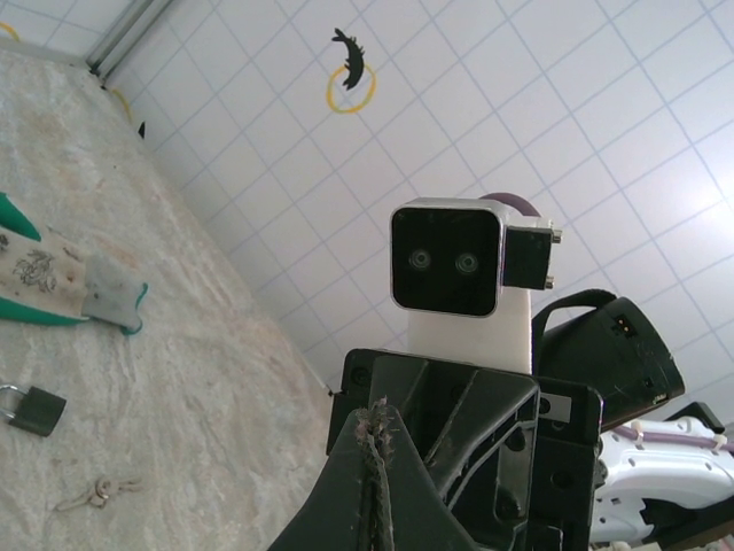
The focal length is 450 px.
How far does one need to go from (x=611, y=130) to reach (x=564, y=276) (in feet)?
0.694

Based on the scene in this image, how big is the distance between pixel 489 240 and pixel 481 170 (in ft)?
1.743

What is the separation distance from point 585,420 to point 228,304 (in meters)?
0.540

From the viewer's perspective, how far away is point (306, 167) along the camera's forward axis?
0.713 meters

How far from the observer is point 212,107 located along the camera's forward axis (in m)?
0.723

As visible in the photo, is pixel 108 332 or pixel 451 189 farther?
pixel 451 189

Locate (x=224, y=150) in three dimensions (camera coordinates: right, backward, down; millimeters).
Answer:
(-233, -737, -208)

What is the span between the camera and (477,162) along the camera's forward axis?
65.8 cm

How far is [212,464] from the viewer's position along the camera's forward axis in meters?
0.460

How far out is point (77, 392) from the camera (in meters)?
0.388

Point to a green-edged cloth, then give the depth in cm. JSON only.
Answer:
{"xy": [69, 281], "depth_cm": 41.9}

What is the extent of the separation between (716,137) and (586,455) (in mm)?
625

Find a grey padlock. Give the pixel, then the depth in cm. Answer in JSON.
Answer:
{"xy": [29, 408], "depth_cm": 34.1}

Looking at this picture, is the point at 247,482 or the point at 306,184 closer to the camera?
the point at 247,482

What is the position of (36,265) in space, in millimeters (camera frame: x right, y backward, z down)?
(-297, -401, -11)

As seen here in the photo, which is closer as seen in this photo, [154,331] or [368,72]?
[154,331]

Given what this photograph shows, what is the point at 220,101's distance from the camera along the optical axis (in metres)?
0.718

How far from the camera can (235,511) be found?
0.450 metres

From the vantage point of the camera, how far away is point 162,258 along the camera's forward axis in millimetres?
572
